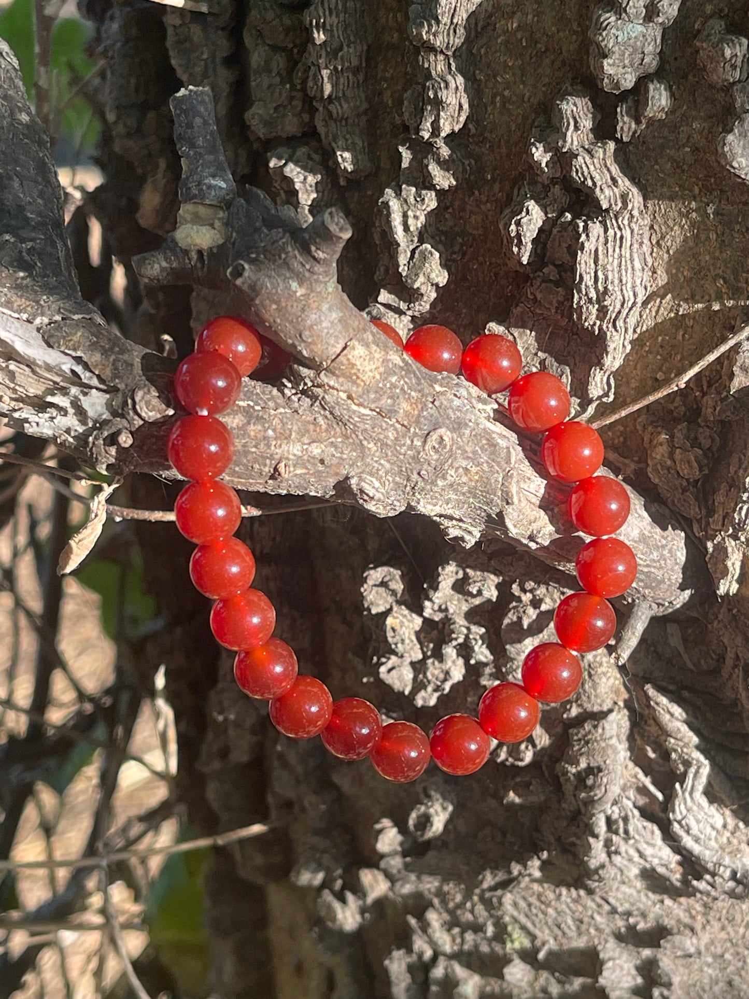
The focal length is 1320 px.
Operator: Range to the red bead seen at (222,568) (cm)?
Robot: I'd say 17.5 cm.
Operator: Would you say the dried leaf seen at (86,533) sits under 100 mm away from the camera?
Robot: no
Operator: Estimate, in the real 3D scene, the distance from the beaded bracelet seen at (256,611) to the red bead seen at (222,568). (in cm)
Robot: I get 0.9 cm.
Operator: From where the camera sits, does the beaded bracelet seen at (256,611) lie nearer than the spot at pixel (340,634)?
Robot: yes
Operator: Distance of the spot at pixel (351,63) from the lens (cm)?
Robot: It's about 19.0 cm away.
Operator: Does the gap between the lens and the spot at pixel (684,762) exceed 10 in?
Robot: no
